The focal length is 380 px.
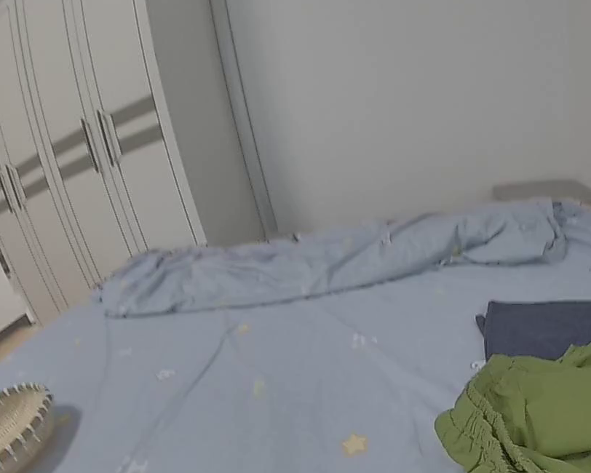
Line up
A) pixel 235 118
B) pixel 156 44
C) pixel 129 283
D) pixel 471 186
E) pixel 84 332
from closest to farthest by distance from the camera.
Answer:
pixel 84 332
pixel 129 283
pixel 156 44
pixel 471 186
pixel 235 118

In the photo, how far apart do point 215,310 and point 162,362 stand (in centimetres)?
22.3

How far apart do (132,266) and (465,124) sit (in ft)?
4.859

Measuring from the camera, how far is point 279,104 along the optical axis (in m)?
1.856

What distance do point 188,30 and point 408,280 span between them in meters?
1.498

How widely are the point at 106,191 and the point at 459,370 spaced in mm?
1704

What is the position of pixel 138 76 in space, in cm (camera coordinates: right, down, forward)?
(-63.8, -63.8, 150.3)

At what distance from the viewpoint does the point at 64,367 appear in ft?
2.969

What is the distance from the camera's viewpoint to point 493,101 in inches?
59.44

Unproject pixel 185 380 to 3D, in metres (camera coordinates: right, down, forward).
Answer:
(-0.215, 0.255, 0.680)

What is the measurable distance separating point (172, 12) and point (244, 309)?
1349 mm

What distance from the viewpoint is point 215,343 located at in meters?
0.788

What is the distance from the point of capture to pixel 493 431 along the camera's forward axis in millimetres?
296

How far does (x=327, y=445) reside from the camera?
421 mm

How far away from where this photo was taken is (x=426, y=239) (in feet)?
2.911

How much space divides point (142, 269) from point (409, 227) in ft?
3.041

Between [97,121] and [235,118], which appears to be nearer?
[97,121]

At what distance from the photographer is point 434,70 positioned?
156.3 centimetres

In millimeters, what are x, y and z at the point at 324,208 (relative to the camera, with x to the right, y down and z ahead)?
(141, -143, 1935)

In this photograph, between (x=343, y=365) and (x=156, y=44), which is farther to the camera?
(x=156, y=44)

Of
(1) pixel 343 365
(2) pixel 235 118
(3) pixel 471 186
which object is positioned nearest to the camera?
(1) pixel 343 365

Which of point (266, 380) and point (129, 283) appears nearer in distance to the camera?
point (266, 380)

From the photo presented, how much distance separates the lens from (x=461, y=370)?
480mm
